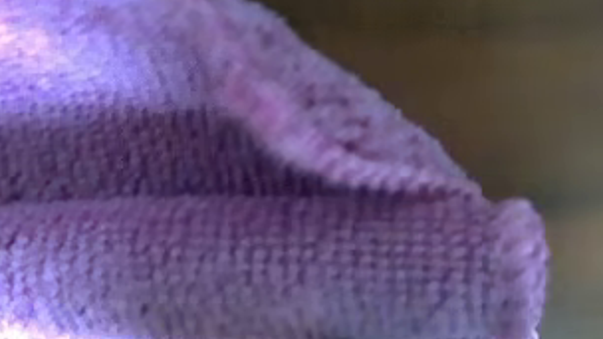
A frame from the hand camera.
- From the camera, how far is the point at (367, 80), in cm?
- around 9 cm
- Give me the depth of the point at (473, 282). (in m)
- around 0.08 m
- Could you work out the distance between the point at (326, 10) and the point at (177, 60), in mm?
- around 20 mm
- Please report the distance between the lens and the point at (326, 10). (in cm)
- around 8 cm
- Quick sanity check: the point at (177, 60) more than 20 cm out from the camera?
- nope
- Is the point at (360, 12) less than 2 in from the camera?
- nope
